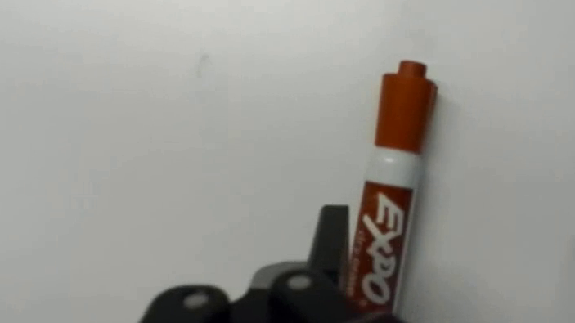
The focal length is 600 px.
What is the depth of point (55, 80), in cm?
20.6
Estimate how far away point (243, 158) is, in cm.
20.4
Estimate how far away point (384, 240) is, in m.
0.189
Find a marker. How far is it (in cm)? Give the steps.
Position in the image: (406, 91)
Endpoints: (366, 182), (414, 191)
Size in pixels = √((414 − 366)² + (191 − 182)²) = 49 px
Actual size ≈ 1.6 cm
Depth = focal length × actual size / size in pixels = 600 × 1.6 / 49 = 19.6 cm
